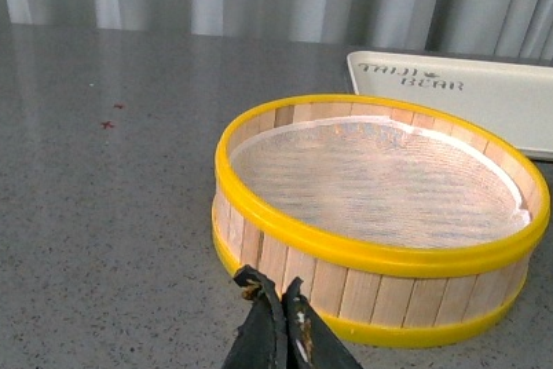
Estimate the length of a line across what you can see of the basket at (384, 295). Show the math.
True size ≈ 20.2 cm
Edge pixels: (216, 157), (525, 276)
Size in the image = √((525 - 216)² + (276 - 157)²) = 331 px
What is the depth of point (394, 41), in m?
0.801
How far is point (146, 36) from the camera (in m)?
0.804
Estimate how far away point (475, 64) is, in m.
0.749
